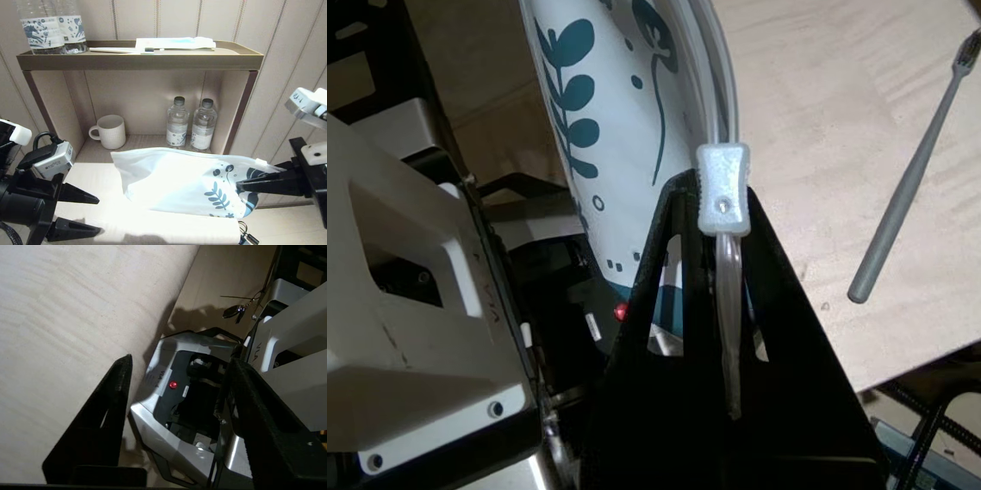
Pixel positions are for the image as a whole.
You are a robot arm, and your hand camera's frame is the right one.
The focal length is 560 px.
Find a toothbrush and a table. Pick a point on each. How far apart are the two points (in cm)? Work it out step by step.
Toothbrush: pixel (915, 172), depth ~ 31.5 cm
Table: pixel (836, 25), depth ~ 35.0 cm
Offset across the image ~ 10.0 cm
Depth offset = 35.0 - 31.5 = 3.5 cm
Straight-line distance = sqrt(offset across the image**2 + depth offset**2) = sqrt(10.0**2 + 3.5**2) = 10.6 cm
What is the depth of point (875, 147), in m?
0.326
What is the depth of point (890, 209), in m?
0.312
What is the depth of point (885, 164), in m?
0.323
